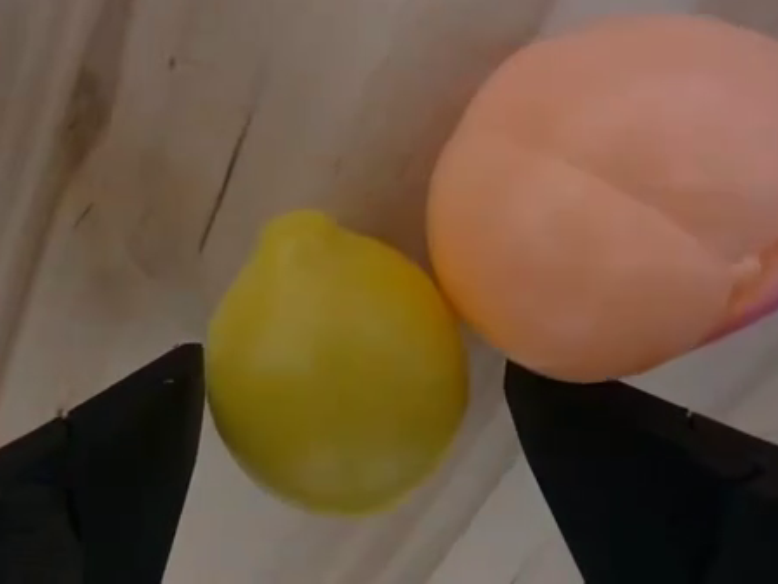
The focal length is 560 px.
Between the yellow lemon at (334, 360) and the peach at (626, 193), which has the smaller pixel column number, counting from the image's left edge: the yellow lemon at (334, 360) or the peach at (626, 193)? Format: JSON
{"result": "the yellow lemon"}
If a vertical crop line were drawn between the peach at (626, 193) and the yellow lemon at (334, 360), which side, right or left, should you keep to retain the yellow lemon at (334, 360)? Format: JSON
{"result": "left"}
